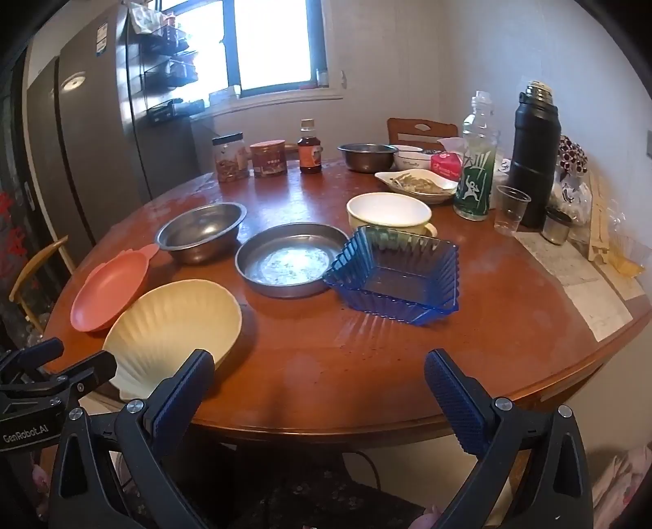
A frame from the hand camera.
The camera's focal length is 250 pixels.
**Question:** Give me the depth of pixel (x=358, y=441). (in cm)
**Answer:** 15.4 cm

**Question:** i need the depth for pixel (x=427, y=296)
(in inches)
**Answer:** 10.3 in

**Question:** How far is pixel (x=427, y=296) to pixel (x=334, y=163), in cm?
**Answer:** 62.7 cm

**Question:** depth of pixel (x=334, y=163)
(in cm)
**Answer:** 74.7 cm

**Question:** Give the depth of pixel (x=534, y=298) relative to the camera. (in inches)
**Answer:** 9.9 in

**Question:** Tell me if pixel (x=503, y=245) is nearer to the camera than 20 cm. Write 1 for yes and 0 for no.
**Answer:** 0

